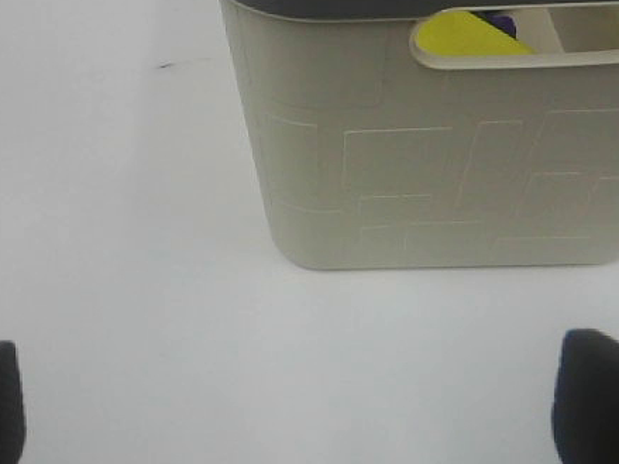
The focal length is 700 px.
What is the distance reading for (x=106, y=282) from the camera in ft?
1.403

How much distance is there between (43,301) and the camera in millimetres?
420

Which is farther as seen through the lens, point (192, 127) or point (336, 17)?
point (192, 127)

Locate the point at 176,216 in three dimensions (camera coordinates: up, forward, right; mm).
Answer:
(10, 458, -87)

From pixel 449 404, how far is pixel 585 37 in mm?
276

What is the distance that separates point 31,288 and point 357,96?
0.248 metres

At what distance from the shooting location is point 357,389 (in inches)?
15.25

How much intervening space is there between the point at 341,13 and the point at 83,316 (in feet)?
0.828

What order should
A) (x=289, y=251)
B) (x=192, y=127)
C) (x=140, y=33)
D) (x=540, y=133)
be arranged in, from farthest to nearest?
(x=140, y=33)
(x=192, y=127)
(x=289, y=251)
(x=540, y=133)

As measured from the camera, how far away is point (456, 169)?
0.338 meters

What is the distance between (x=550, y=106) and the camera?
0.299 metres

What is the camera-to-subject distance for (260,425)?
0.376 meters

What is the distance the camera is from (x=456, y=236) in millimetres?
392

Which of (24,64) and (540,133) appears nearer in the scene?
(540,133)

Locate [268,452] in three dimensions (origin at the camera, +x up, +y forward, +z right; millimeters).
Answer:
(-113, 368, -21)

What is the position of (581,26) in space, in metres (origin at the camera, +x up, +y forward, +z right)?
(0.147, 0.507, 0.193)

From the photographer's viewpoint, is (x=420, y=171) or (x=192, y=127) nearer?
(x=420, y=171)

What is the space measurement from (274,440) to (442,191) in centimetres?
15.5

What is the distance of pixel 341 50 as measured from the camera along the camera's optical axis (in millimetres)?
269

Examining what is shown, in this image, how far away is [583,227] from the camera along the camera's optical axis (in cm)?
38.8

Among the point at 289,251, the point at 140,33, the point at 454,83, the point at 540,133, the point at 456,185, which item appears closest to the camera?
the point at 454,83

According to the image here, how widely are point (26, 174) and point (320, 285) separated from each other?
0.220 metres

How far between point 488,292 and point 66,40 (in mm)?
385
